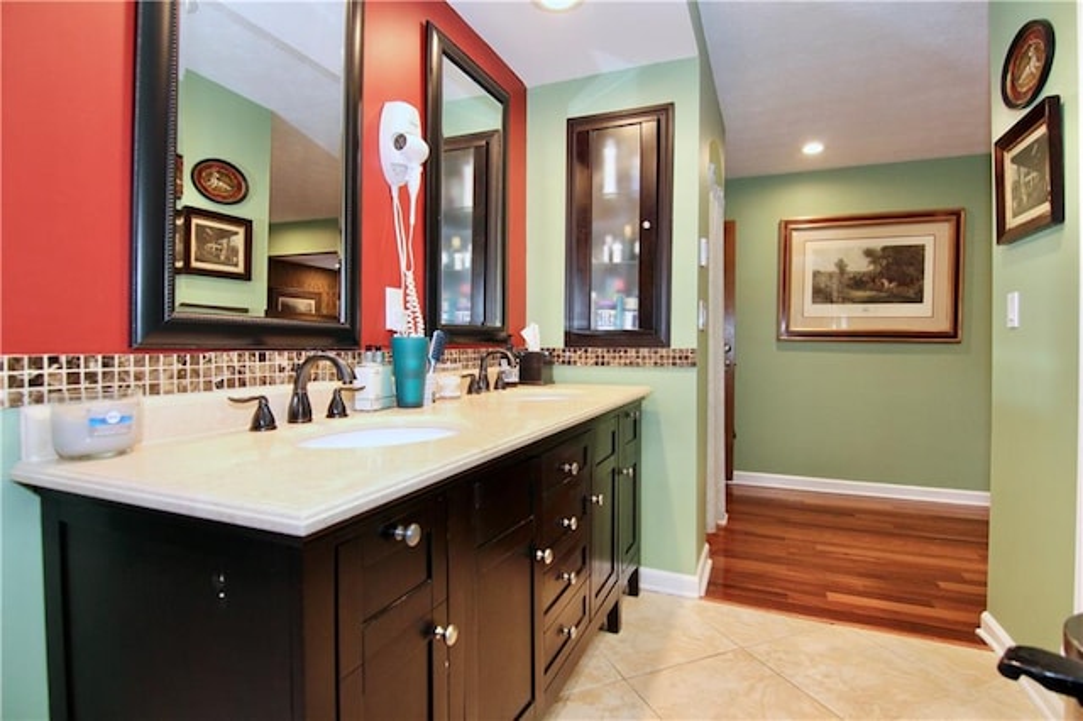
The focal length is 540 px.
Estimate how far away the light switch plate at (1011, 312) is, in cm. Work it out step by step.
Opposite edges: (1012, 291), (1012, 329)
True size ≈ 12.5 cm
Size in the image = 329 − 291 = 38 px
Distance from the camera = focal length × true size ÷ size in the image = 540 × 12.5 ÷ 38 = 177.6 cm
